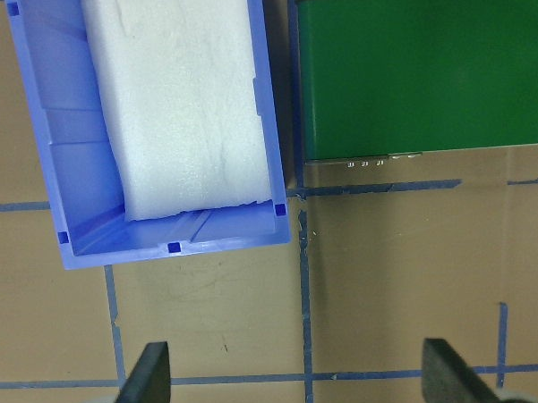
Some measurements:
<question>From the wrist cam's point of view, where is the white foam relative to the gripper's aim, horizontally and vertically? Answer in a sentence.</question>
<answer>That's 10.7 centimetres to the left and 18.8 centimetres up.</answer>
<question>Going 20 centimetres along the direction the fingers point: short of the white foam still? Answer yes or no.</question>
<answer>Yes</answer>
